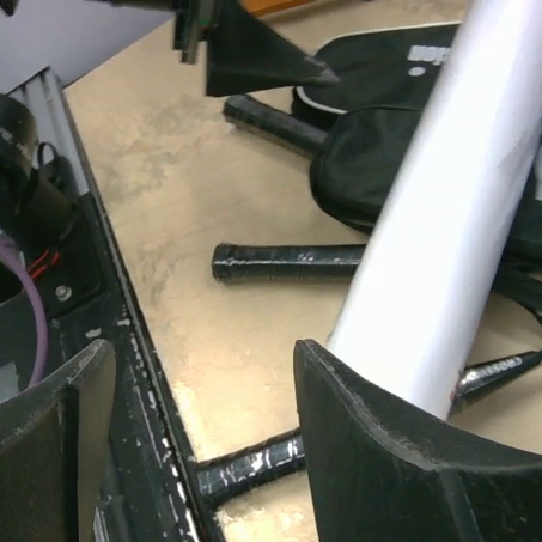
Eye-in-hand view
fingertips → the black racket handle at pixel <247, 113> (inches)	13.9
